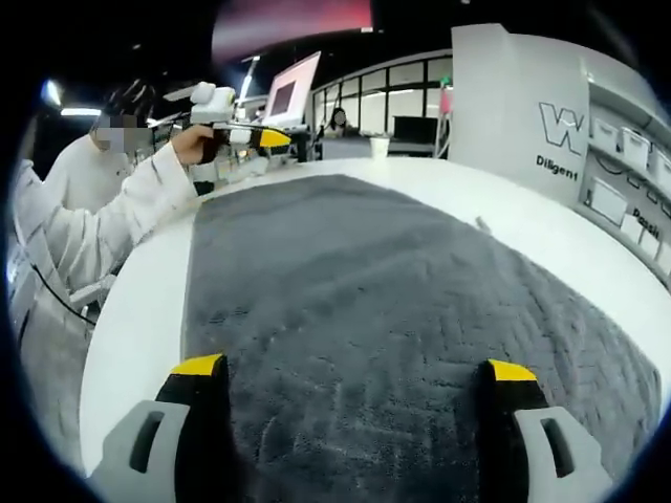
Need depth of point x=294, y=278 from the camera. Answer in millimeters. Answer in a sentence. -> From the viewpoint of this photo, point x=294, y=278 is 180mm away.
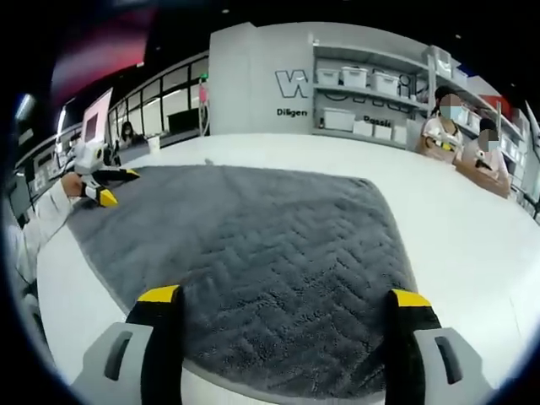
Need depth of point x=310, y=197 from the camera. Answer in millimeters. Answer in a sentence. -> From the viewpoint of this photo, point x=310, y=197 is 238mm away.
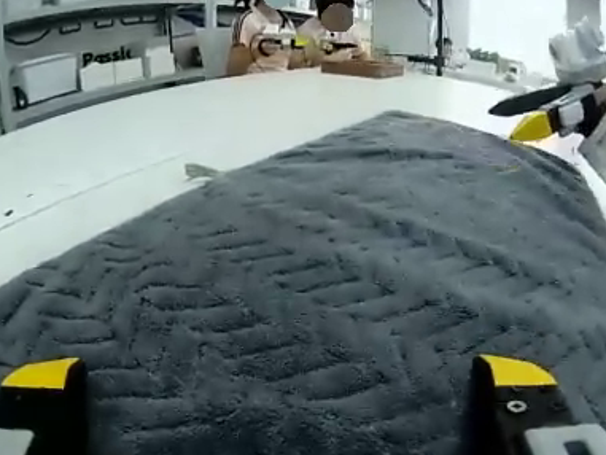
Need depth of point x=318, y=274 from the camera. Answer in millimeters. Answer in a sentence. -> From the viewpoint of this photo, point x=318, y=274 is 159mm away.
